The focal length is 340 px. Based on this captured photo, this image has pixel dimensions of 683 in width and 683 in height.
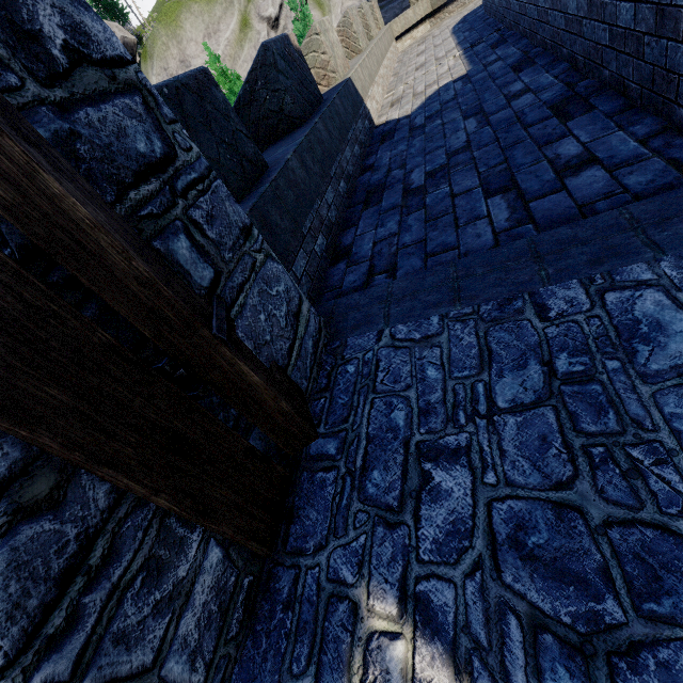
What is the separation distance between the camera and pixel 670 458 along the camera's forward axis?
1.25 m

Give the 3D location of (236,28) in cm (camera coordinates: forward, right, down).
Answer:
(3878, -1194, -3557)

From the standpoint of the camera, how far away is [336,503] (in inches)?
69.7

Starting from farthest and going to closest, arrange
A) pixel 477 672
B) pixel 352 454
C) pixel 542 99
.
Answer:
pixel 542 99 > pixel 352 454 > pixel 477 672

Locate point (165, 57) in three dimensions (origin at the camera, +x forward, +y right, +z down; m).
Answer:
(39.19, -20.14, -32.64)

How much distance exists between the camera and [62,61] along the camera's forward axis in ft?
4.43

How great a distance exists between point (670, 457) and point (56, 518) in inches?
81.7

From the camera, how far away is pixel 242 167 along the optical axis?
10.7 ft

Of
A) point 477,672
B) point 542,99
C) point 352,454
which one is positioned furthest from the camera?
point 542,99

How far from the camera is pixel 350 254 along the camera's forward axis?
3730mm

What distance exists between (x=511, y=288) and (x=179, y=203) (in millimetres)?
1989

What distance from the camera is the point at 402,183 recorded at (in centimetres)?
446

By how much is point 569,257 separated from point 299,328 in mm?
1792

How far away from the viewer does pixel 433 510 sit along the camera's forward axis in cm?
152

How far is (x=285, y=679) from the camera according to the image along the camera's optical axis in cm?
136

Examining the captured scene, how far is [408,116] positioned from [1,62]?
685cm

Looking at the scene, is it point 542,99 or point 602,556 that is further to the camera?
point 542,99

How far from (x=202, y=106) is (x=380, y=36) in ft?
37.0

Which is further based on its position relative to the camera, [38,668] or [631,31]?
[631,31]

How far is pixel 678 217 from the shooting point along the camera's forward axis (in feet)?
6.36

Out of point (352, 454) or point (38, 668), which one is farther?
point (352, 454)

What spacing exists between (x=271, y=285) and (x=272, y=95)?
387cm

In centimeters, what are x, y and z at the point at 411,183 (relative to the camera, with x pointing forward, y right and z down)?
(429, 88, -199)
